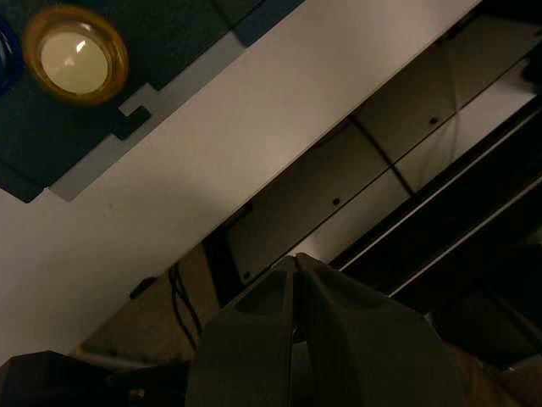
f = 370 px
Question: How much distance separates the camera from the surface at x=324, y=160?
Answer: It's roughly 48.5 centimeters from the lens.

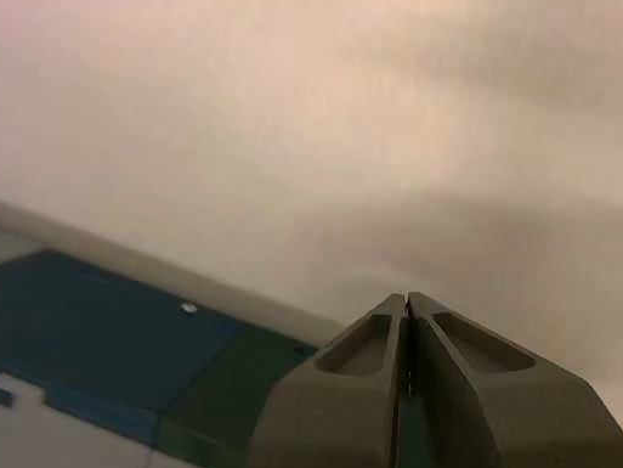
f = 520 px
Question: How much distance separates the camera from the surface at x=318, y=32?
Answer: It's roughly 20.6 centimeters from the lens.

